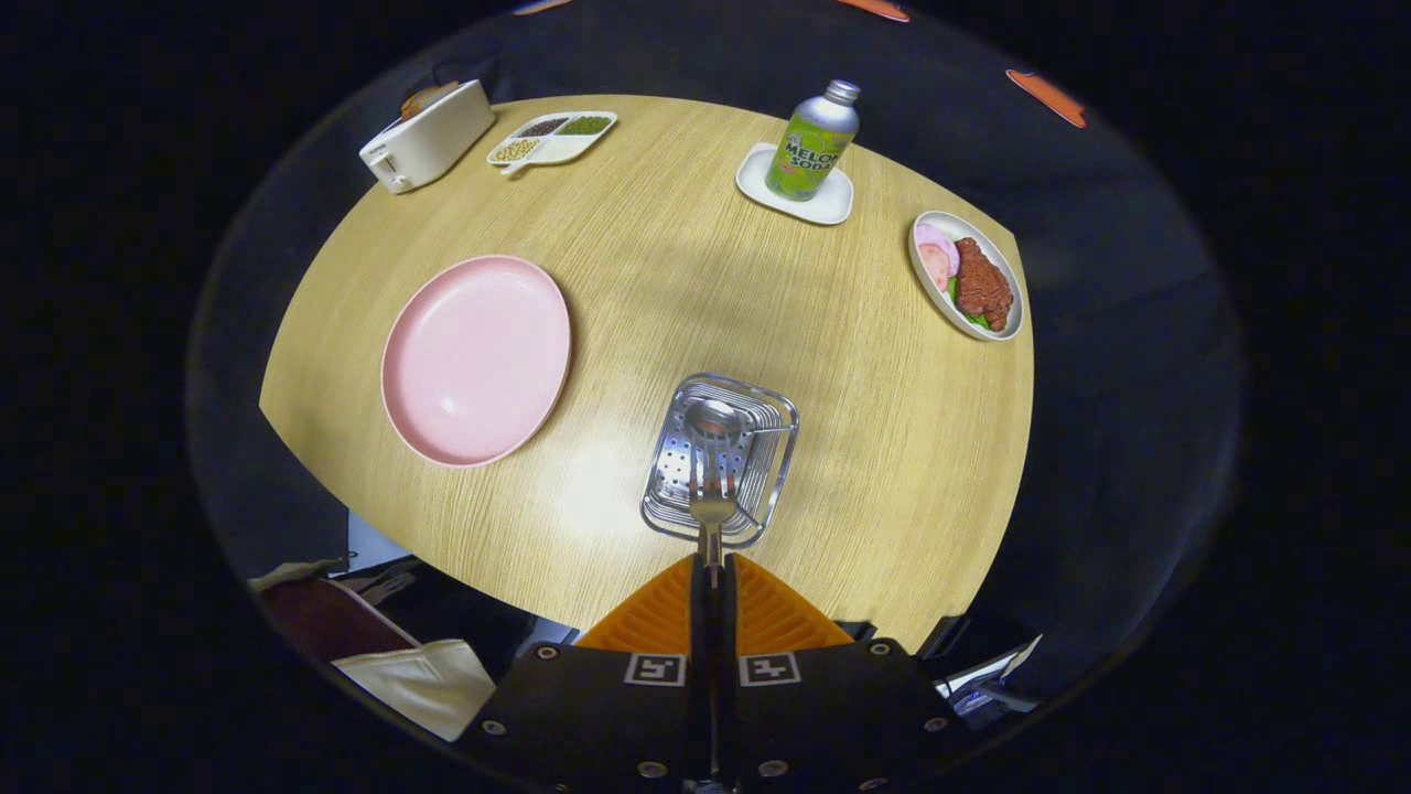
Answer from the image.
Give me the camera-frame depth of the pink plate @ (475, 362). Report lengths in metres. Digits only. 0.272
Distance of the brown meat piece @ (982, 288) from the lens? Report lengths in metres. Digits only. 0.308
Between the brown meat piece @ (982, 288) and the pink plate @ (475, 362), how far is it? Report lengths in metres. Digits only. 0.539
